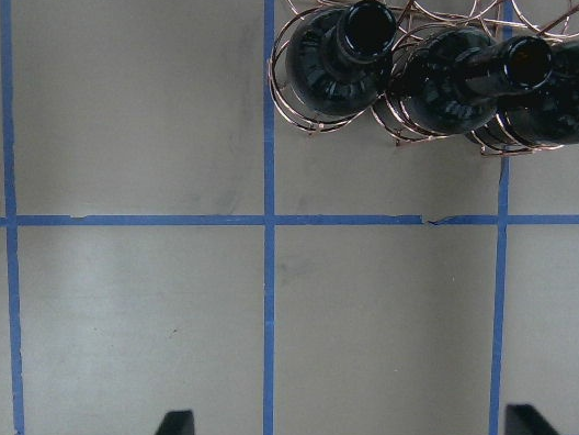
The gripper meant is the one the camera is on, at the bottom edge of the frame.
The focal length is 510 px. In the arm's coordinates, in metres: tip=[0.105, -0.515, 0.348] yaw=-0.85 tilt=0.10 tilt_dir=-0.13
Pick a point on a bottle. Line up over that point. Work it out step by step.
Bottle: pixel (451, 82)
Going straight down, the gripper lands at: (296, 279)
Error right in the image ≈ 0.093 m
Error up in the image ≈ 0.146 m
Image right, in the arm's axes = (cos(yaw), sin(yaw)) = (cos(-0.85), sin(-0.85)) = (0.660, -0.751)
Image up, in the arm's axes = (-sin(yaw), cos(yaw)) = (0.751, 0.660)
Move = error right × image right + error up × image up = 0.093 × (0.660, -0.751) + 0.146 × (0.751, 0.660) = (0.171, 0.027) m
New position = tip + move = (0.105, -0.515) + (0.171, 0.027) = (0.276, -0.488) m
Distance to move = √(0.171² + 0.027²) = 0.173 m
Lined up to begin with (within 0.02 m)? 0.173 ≥ 0.02, so no
